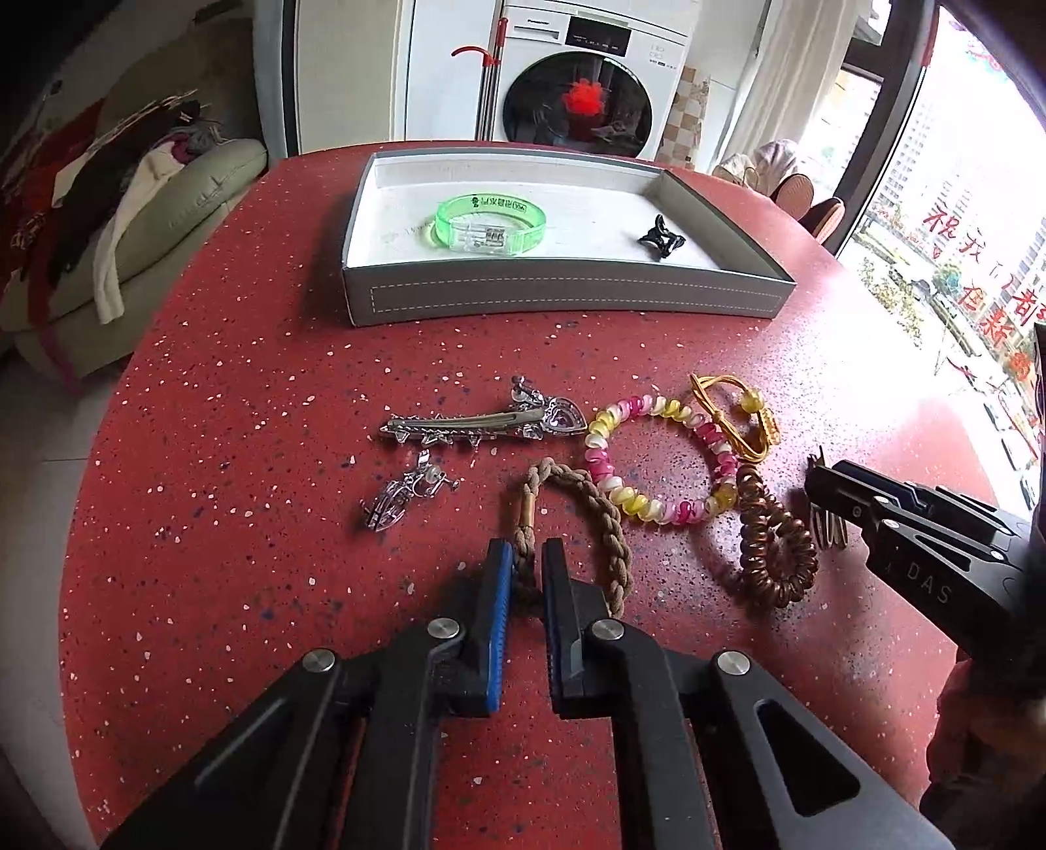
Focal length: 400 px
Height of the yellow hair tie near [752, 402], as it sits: 1.5 centimetres
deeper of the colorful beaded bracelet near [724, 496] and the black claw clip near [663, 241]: The black claw clip
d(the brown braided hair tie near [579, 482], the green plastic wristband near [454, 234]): 17.0 centimetres
